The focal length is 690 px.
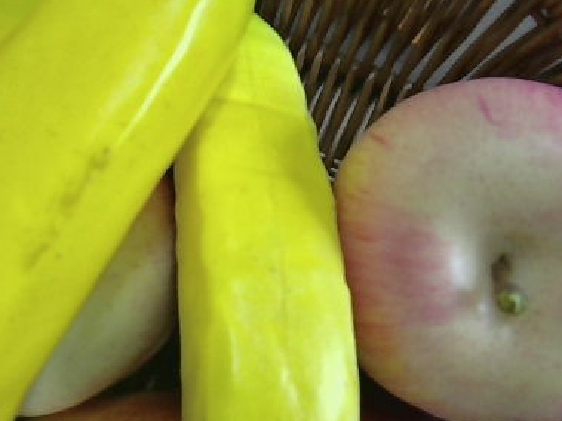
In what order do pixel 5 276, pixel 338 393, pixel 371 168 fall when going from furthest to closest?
1. pixel 371 168
2. pixel 338 393
3. pixel 5 276

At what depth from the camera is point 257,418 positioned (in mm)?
129

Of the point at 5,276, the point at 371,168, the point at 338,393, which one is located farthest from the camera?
the point at 371,168

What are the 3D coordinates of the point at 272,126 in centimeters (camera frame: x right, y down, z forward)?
(-0.2, -2.0, 16.1)

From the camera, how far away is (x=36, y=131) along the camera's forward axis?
11.8 centimetres

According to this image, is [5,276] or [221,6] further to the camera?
[221,6]

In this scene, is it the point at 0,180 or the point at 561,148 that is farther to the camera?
the point at 561,148

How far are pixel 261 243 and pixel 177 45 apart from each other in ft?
0.143

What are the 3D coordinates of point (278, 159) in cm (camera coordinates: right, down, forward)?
(-0.1, -1.2, 15.6)

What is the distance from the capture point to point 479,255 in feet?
0.490

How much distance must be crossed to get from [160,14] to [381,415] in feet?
0.357

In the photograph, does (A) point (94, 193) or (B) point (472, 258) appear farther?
(B) point (472, 258)

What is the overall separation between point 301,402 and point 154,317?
0.051 metres

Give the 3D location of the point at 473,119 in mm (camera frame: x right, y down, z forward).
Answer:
(40, -19, 147)

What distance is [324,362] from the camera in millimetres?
135

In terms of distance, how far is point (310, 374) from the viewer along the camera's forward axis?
0.133m

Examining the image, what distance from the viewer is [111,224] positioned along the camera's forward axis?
0.127 m

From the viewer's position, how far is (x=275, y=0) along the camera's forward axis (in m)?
0.212

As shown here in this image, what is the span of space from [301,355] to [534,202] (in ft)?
0.186

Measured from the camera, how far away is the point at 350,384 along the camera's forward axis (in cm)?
13.7

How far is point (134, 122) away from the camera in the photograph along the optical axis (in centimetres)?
12.4

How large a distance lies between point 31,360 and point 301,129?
0.082 metres
